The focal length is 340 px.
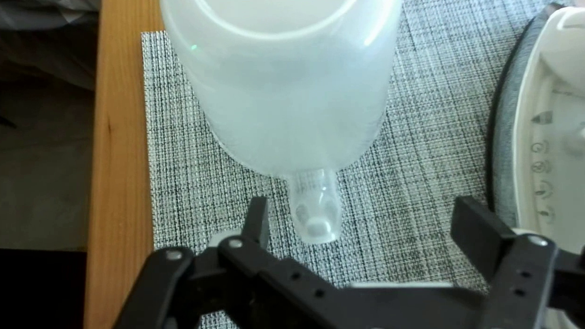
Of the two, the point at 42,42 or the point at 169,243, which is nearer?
the point at 169,243

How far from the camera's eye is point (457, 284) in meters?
0.21

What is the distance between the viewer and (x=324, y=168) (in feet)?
0.71

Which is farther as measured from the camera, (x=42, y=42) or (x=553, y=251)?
(x=42, y=42)

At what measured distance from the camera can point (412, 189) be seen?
22.5 centimetres

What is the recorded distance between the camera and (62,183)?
2.827 ft

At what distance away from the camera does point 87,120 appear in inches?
35.53

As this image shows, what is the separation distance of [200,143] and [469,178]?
0.18 m

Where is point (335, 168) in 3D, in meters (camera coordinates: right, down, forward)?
(0.028, 0.003, 0.224)

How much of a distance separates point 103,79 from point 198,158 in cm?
9.8

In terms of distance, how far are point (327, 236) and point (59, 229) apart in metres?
0.85

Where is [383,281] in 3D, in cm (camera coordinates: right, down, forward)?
(5.6, 7.2, 21.0)

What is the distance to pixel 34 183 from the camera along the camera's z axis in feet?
2.84

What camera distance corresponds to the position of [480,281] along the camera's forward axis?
0.21 metres

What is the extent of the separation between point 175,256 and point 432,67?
220mm

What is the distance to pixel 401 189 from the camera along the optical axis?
0.23 m

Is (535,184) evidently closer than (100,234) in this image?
Yes
